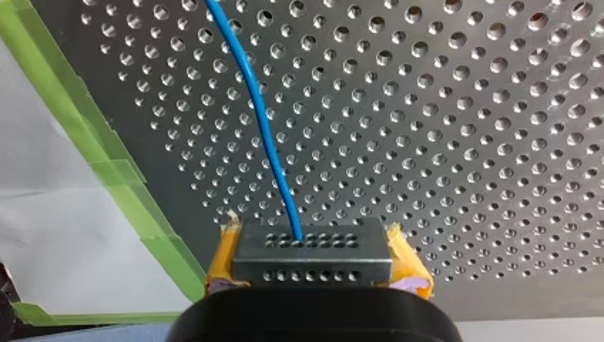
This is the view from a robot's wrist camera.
Query: distance camera the spot at pixel [470, 97]
Reply in plain English.
Result: The depth is 25.9 cm.
Query: Camera-to-spot at pixel [540, 297] range? Reply in plain English.
Result: That's 37.0 cm.
Query: What is the distance between the camera and the spot at pixel [287, 118]? Reply in plain English.
Result: Close to 29.1 cm.
Query: If you stretched a string from the spot at pixel [426, 187] straight to the spot at pixel [331, 74], how long would it be? Reply in plain English.
Result: It comes to 11.0 cm.
Query: Quick one: depth of the spot at pixel [527, 140]? Reply in plain English.
Result: Around 27.1 cm.
Query: Distance, the spot at pixel [540, 297] to the spot at pixel [470, 97]? Reply in plain English.
Result: Estimated: 21.2 cm.
Query: the depth at the spot at pixel [516, 224]? Reply in plain English.
Result: Approximately 31.9 cm.
Query: Guess how far the spot at pixel [426, 187] is from the lens. Reply in plain English.
Result: Somewhere near 31.0 cm.
